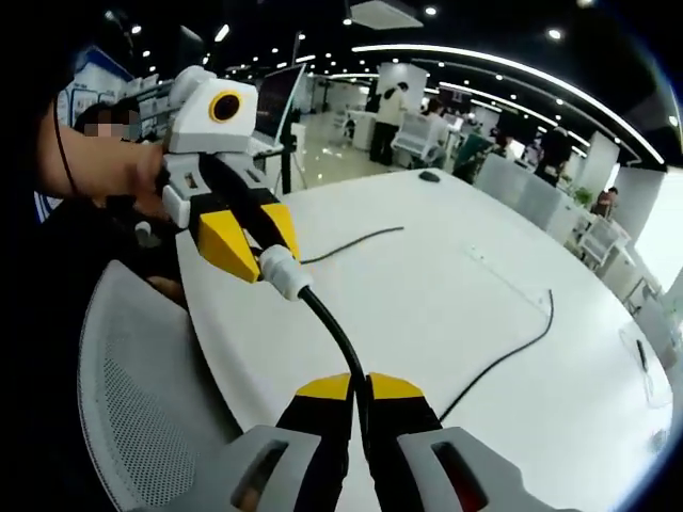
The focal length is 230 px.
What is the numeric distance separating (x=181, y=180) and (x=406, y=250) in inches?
17.53

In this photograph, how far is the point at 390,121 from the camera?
279.7 cm

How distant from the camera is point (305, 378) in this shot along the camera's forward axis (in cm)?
26.2

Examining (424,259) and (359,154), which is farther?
(359,154)

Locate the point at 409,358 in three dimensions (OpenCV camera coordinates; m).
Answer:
(0.083, 0.135, 0.299)

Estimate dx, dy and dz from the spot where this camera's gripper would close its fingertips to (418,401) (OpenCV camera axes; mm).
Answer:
(22, -8, -51)

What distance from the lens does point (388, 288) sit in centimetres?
40.0

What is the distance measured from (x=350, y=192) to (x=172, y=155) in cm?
59.6

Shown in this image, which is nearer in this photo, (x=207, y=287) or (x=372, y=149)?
(x=207, y=287)

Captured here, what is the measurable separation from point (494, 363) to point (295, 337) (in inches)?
12.74

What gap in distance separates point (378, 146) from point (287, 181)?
9.980 feet

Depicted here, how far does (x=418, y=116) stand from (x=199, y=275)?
2913 mm

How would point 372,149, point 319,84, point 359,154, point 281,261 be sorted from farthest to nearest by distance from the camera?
1. point 319,84
2. point 359,154
3. point 372,149
4. point 281,261

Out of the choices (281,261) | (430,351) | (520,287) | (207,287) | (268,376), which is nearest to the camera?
(281,261)

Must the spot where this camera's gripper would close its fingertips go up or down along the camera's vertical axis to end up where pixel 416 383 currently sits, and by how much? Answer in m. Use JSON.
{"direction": "down", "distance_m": 0.100}

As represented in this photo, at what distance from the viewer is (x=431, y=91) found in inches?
174.69

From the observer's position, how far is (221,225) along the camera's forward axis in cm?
11.0

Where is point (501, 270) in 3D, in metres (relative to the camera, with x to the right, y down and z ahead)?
(0.379, 0.013, 0.485)

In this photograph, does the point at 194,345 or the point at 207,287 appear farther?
the point at 207,287

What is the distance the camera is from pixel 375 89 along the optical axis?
4384mm

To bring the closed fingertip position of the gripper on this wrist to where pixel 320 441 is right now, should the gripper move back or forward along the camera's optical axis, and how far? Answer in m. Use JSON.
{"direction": "back", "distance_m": 0.076}

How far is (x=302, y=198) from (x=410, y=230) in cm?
31.2

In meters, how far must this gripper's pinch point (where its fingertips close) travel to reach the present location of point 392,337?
0.212

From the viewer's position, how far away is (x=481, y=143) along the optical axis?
6.097 feet

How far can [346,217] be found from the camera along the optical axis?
0.564 meters

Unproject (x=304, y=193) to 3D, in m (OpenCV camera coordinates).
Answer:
(-0.141, -0.214, 0.642)

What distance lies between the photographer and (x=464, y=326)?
13.74 inches
